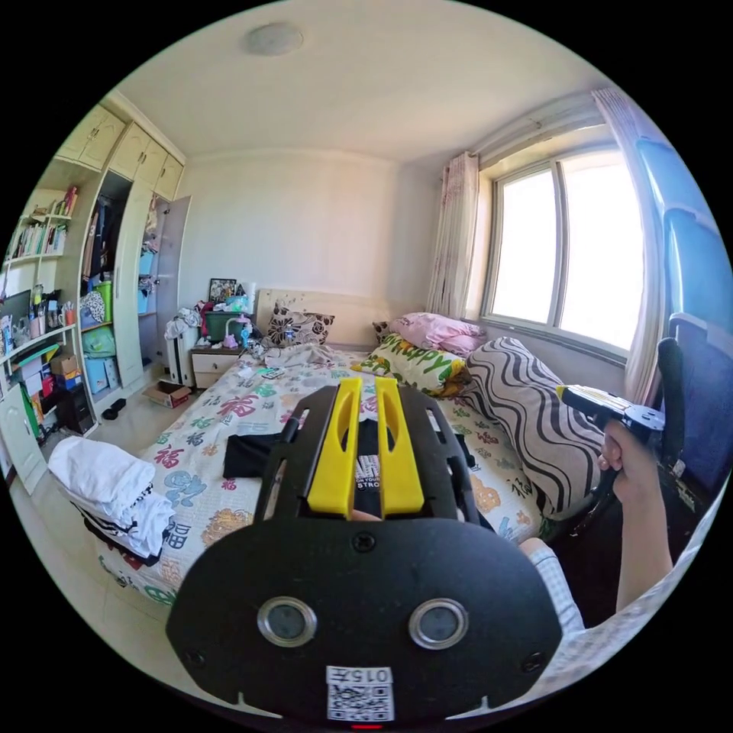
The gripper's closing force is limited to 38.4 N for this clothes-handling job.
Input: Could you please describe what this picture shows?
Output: A fisheye view of a bedroom shows a black gripper with yellow fingers over a bed with clothes and pillows on it, with open shelves and cabinets on the left and a bright window on the right.
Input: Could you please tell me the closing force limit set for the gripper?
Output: 38.4 N
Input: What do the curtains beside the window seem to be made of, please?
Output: Fabric
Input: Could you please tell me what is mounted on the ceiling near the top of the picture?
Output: A round ceiling light
Input: Find the distance between the black letter short sleeve seen at (248, 454) and the camera.
Output: 0.78 meters
